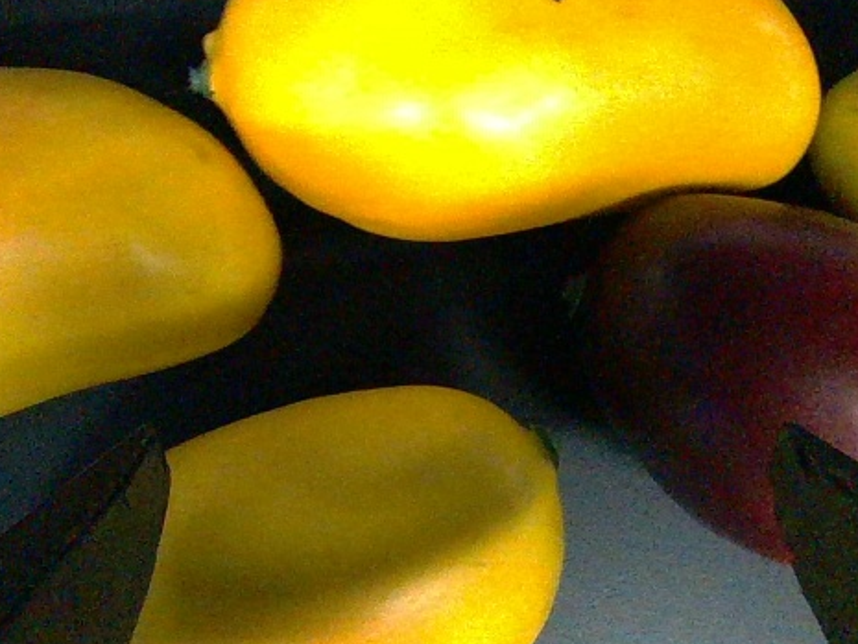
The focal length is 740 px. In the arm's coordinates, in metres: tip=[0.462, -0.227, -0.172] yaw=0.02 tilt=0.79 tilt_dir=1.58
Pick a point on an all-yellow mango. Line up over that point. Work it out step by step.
All-yellow mango: pixel (355, 548)
Spot straight below the gripper: (439, 448)
Gap right in the picture: about -0.012 m
Gap up in the picture: about -0.015 m
Picture right, in the arm's axes = (cos(yaw), sin(yaw)) = (cos(0.02), sin(0.02)) = (1.000, 0.020)
Picture up, in the arm's axes = (-sin(yaw), cos(yaw)) = (-0.020, 1.000)
Move = gap right * picture right + gap up * picture up = -0.012 * (1.000, 0.020) + (-0.015) * (-0.020, 1.000) = (-0.012, -0.015) m
New position = tip + move = (0.462, -0.227) + (-0.012, -0.015) = (0.450, -0.242) m
Distance to move = sqrt((-0.012)^2 + (-0.015)^2) = 0.019 m
Lined up to begin with (within 0.02 m)? 0.019 < 0.02, so yes
